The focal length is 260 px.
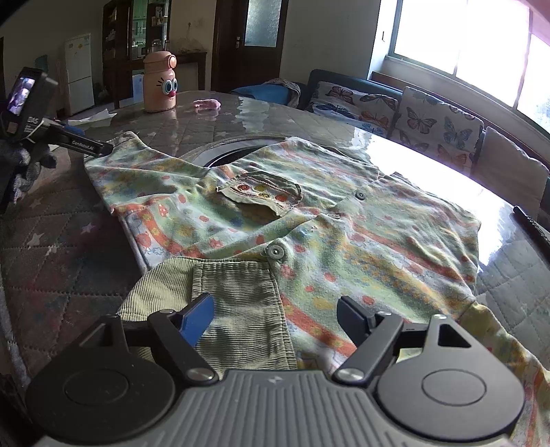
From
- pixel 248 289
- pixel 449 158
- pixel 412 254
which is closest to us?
pixel 248 289

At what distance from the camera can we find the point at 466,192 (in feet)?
1.234

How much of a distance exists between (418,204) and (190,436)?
1.121 ft

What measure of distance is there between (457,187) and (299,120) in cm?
36.1

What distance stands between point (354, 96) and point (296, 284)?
5.832ft

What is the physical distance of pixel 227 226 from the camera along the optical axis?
22.5 centimetres

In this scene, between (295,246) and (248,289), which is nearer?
(248,289)

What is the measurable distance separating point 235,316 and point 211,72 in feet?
9.448

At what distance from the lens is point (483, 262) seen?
23.5cm

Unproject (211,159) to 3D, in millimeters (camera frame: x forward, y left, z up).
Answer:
(344, 89, 112)

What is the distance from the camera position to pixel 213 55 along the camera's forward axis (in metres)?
2.136

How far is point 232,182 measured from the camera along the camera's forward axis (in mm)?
286

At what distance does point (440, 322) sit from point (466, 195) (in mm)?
424

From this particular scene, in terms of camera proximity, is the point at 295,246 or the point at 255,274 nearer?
the point at 255,274

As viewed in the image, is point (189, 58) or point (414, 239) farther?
point (189, 58)

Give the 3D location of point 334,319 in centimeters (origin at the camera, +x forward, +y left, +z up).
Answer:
(16.2, -4.0, -5.4)

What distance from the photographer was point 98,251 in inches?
7.49

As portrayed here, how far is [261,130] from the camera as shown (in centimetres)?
44.0

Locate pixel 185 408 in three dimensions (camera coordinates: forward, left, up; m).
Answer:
(0.043, 0.019, -0.036)

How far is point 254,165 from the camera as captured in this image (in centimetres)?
33.0

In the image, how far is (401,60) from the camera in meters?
1.798

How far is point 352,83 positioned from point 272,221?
1.825 metres

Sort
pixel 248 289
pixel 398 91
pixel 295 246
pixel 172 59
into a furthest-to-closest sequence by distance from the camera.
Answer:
pixel 398 91 > pixel 172 59 > pixel 295 246 > pixel 248 289
